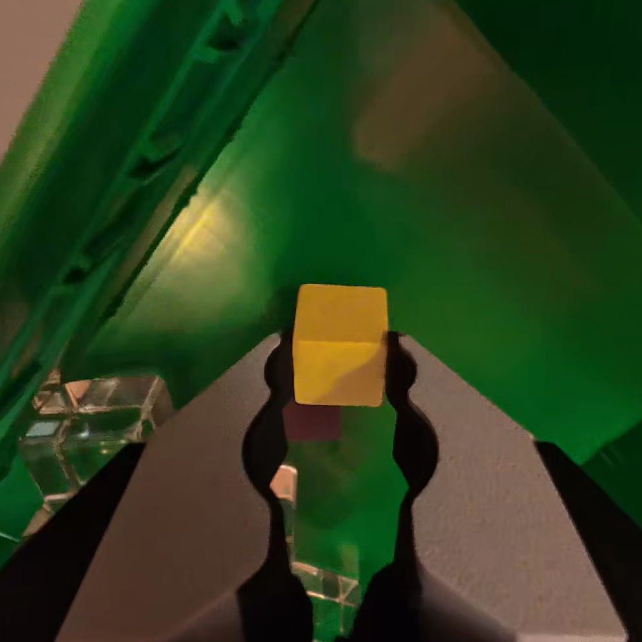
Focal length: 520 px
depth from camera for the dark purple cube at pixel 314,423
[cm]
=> 15.9
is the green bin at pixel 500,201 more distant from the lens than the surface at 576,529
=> Yes.
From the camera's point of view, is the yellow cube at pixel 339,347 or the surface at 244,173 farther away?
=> surface at 244,173
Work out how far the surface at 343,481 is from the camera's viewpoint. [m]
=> 0.216
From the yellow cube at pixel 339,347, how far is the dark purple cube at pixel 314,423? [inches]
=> 1.4
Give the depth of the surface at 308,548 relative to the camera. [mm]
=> 233
